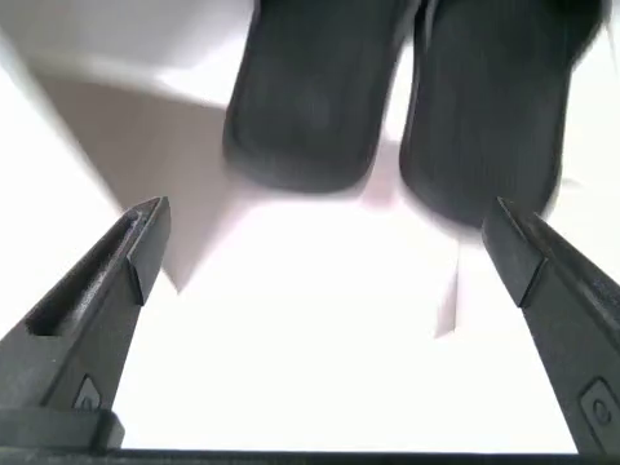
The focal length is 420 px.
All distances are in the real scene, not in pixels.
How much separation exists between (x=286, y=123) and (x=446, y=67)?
8.2 centimetres

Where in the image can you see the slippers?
[478,116]

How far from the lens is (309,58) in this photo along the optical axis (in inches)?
7.72

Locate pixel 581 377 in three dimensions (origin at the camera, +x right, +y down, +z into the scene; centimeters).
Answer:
(5.7, 3.1, 8.9)

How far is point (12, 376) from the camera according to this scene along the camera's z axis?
0.222 feet

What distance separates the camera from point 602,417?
0.270ft

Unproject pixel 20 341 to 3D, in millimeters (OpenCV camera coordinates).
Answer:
(-52, 20, 74)

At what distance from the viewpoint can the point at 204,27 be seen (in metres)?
0.22

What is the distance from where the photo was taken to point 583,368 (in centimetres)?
8.9

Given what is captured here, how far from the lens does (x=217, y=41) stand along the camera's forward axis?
0.744ft

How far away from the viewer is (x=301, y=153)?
0.19 meters

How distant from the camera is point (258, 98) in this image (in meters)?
0.19
